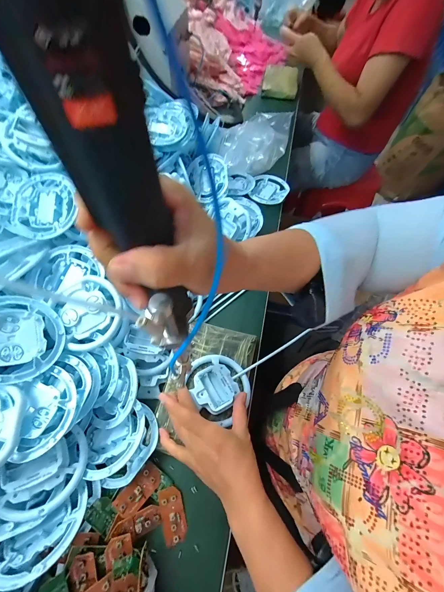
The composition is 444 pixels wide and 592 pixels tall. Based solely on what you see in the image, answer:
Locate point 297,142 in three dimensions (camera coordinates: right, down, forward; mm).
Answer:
(320, -651, 1122)

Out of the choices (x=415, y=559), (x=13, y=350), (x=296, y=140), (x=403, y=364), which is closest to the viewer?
(x=415, y=559)

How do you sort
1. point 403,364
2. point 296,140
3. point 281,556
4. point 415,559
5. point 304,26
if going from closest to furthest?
point 415,559 < point 403,364 < point 281,556 < point 304,26 < point 296,140

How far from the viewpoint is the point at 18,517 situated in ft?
0.756

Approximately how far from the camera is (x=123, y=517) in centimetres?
26.6

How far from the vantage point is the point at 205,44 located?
0.794m

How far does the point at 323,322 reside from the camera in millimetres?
245

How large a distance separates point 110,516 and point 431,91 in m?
2.702

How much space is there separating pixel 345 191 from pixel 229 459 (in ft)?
4.502

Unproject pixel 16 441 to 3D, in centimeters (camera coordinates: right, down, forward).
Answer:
(-22.1, 15.8, 23.5)

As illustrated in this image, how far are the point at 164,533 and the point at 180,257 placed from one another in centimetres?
34.8

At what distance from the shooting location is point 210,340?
400 millimetres

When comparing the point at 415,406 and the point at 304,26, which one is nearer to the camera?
the point at 415,406

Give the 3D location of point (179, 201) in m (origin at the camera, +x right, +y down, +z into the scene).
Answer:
(-0.027, -0.055, 0.150)

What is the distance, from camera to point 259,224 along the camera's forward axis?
52.2cm

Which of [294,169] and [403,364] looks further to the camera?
[294,169]

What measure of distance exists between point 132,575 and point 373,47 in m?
1.435

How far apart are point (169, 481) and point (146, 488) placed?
32 millimetres

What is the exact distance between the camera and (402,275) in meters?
0.260

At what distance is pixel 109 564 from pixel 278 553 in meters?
0.187

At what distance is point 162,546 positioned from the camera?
0.887ft

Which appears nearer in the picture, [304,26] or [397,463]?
[397,463]

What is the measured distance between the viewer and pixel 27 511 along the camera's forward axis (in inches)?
9.33
